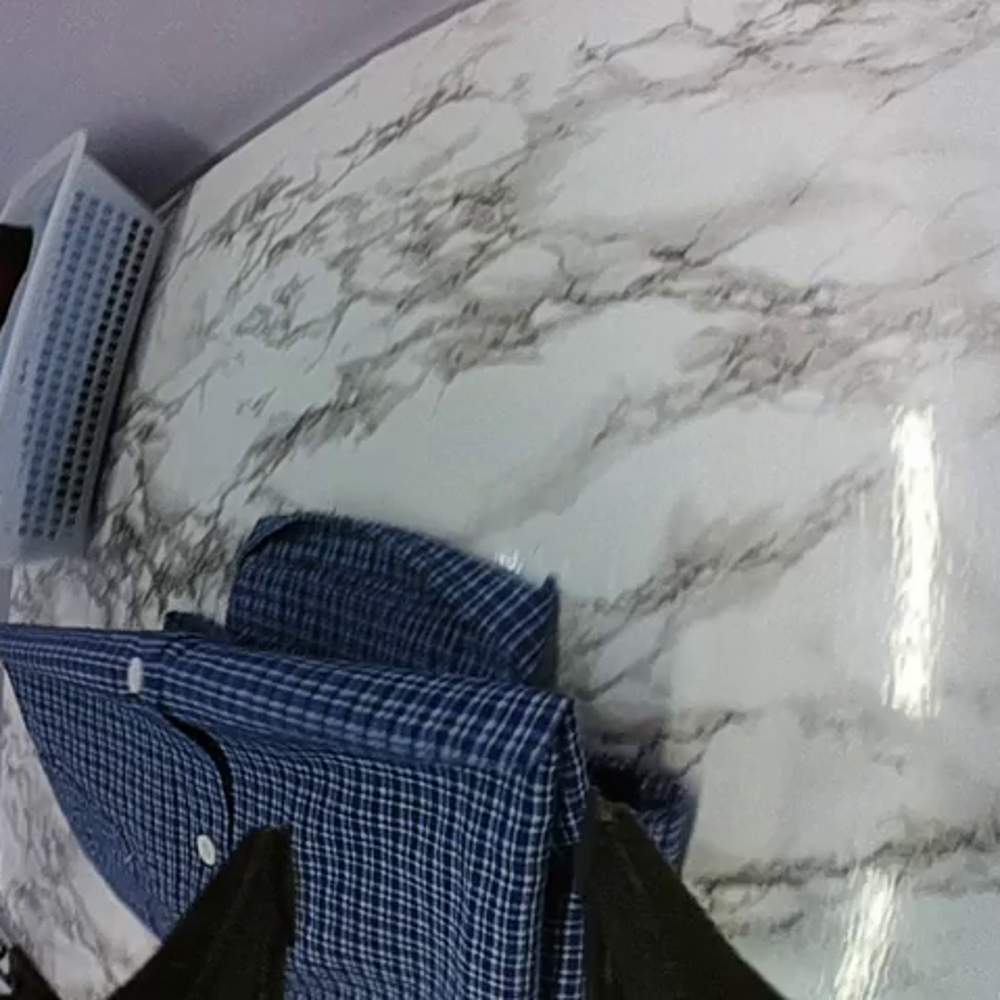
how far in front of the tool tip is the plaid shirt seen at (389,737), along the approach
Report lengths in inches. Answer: 2.8
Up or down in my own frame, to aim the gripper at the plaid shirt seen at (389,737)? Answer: down
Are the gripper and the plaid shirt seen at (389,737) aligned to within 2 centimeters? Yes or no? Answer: No
